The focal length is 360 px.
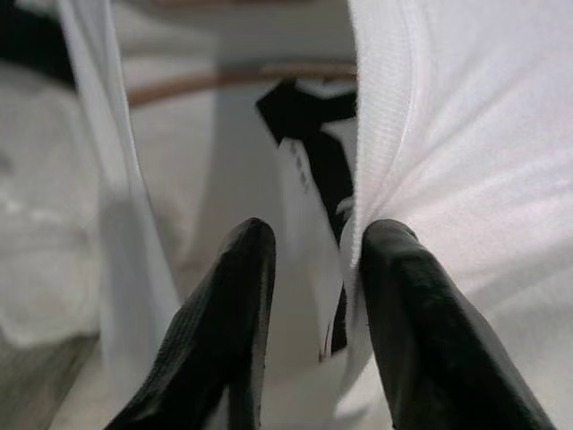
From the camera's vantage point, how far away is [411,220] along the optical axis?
0.330ft

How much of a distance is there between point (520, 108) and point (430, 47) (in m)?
0.03

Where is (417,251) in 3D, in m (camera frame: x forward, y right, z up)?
(0.076, 0.027, -0.008)

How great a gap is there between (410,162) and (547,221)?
0.04 meters

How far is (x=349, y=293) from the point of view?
0.09 meters

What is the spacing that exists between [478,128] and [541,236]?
3.5cm

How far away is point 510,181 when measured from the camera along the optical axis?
0.339 feet

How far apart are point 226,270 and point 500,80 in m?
0.09

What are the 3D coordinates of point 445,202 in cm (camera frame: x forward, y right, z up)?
(10.3, 4.5, 0.3)

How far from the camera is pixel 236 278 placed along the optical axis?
0.226ft

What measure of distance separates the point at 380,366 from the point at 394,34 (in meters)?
0.08

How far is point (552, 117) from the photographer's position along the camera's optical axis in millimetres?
102

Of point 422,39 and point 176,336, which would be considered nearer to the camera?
point 176,336

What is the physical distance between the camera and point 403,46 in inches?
3.46

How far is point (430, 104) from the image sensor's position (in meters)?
0.10

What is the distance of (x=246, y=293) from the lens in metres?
0.07

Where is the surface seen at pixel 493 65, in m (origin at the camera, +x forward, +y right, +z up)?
(0.100, 0.057, 0.040)

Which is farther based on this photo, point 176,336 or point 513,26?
point 513,26

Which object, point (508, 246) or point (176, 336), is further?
point (508, 246)

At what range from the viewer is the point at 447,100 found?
0.10 meters
